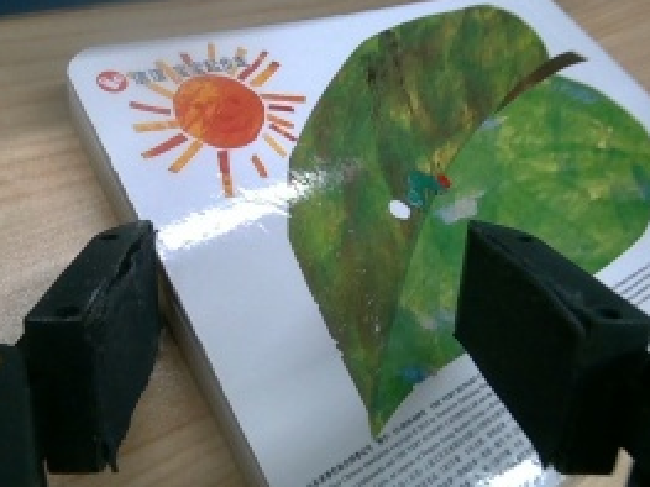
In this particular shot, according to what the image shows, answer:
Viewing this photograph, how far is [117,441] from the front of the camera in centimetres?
7.0

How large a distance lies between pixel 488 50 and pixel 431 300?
104 mm

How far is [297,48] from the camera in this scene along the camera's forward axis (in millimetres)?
145

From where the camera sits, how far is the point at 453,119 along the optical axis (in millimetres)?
152

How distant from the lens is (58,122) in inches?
4.81

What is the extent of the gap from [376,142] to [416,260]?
0.035 metres

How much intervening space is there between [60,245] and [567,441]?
9.7cm

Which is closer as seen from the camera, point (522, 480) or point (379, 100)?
point (522, 480)

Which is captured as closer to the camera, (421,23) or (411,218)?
(411,218)

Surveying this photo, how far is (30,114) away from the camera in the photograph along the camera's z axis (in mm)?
121

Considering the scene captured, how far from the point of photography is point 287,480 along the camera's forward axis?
0.084m

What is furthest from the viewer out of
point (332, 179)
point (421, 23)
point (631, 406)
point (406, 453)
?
point (421, 23)

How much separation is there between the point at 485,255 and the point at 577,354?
2.4 centimetres

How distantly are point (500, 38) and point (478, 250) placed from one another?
0.118 m

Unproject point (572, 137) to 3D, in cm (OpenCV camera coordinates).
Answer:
(7.3, -3.2, 16.9)

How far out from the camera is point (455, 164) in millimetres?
140

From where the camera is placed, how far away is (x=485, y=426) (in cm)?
10.1

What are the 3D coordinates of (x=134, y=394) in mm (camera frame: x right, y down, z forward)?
(-28, 22, 77)

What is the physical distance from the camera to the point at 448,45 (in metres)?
0.172

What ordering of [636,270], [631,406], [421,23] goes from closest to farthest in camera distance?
[631,406] → [636,270] → [421,23]

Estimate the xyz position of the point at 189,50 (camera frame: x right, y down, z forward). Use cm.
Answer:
(-3.3, -4.7, 12.7)

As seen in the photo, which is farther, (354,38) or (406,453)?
(354,38)

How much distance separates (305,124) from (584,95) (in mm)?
105
